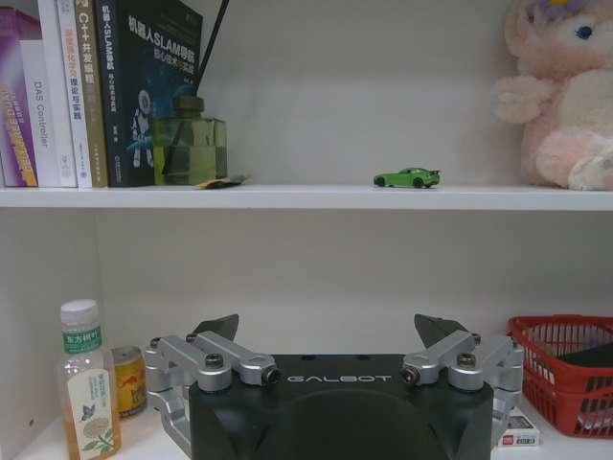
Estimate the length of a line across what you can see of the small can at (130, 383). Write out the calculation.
Actual size ≈ 10.1 cm
Opposite edges: (127, 346), (133, 414)
Apparent size = √((133 - 127)² + (414 - 346)²) = 68 px
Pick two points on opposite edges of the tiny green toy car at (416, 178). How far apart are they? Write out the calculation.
Actual size ≈ 8.3 cm
Opposite edges: (373, 178), (440, 178)
Apparent size = 440 - 373 = 67 px
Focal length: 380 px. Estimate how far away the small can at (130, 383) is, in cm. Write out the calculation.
Distance from the camera = focal length × actual size / apparent size = 380 × 10.1 / 68 = 56.4 cm
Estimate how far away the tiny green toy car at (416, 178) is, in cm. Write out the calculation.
Distance from the camera = focal length × actual size / apparent size = 380 × 8.3 / 67 = 47.1 cm
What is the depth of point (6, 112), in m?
0.445
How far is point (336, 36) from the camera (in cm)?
58.8
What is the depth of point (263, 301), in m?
0.670
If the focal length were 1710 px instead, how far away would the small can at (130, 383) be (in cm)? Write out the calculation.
Distance from the camera = focal length × actual size / apparent size = 1710 × 10.1 / 68 = 254.0 cm
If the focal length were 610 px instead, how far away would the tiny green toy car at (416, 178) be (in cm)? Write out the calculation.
Distance from the camera = focal length × actual size / apparent size = 610 × 8.3 / 67 = 75.6 cm
